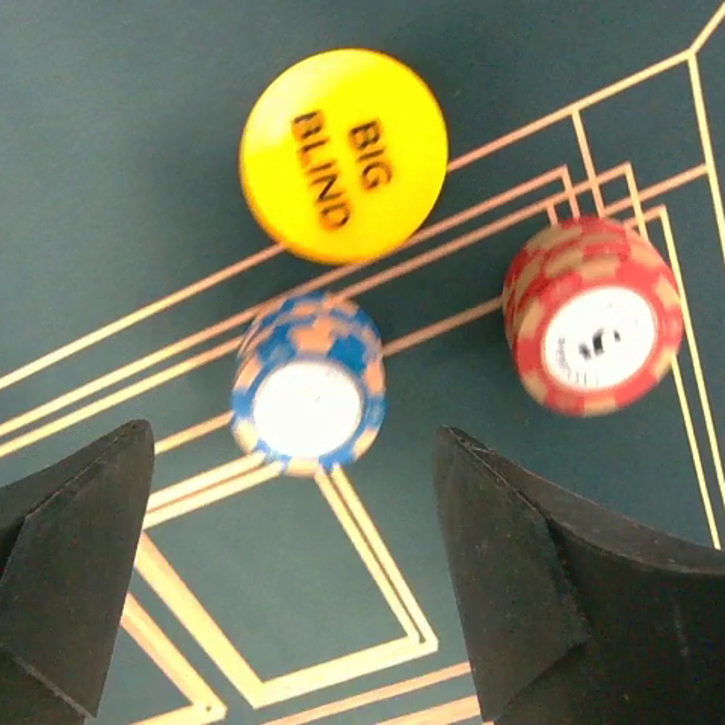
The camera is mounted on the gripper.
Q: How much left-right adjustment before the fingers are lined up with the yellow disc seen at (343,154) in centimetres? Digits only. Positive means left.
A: -1.2
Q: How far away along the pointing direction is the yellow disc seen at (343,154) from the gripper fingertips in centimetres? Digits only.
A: 4.5
